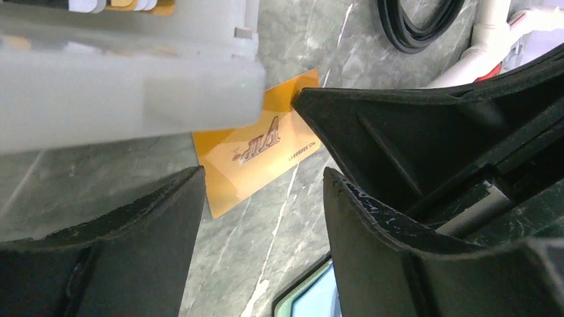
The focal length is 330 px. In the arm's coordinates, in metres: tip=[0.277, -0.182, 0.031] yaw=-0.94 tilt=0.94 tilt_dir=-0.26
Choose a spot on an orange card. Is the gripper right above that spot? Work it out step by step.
Orange card: at (249, 154)
Going straight down, the gripper lands at: (230, 158)
Offset right in the picture ≈ 0.013 m
Offset up in the picture ≈ -0.002 m
Picture right, in the arm's axes = (cos(yaw), sin(yaw)) = (cos(-0.94), sin(-0.94)) = (0.590, -0.808)
Picture up, in the arm's axes = (-sin(yaw), cos(yaw)) = (0.808, 0.590)
Move = offset right × picture right + offset up × picture up = 0.013 × (0.590, -0.808) + (-0.002) × (0.808, 0.590) = (0.006, -0.012) m
Goal = tip + move = (0.277, -0.182) + (0.006, -0.012) = (0.283, -0.194) m
Length of the move = √(0.006² + (-0.012)²) = 0.013 m
Lined up (within 0.02 m)? 0.013 < 0.02, so yes
